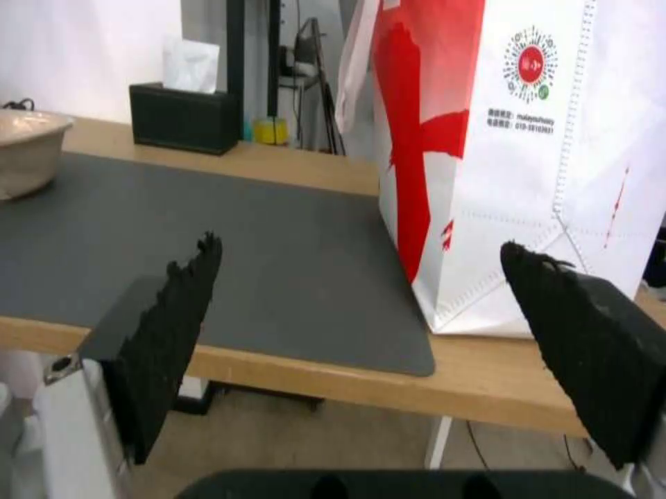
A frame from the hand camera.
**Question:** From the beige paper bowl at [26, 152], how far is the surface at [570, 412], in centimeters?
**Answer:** 66.0 centimeters.

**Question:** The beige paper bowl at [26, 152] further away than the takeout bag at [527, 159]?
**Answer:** Yes.

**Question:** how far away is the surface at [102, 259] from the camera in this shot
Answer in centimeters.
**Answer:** 38.5 centimeters.

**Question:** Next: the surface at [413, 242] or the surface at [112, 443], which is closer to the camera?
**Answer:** The surface at [112, 443].

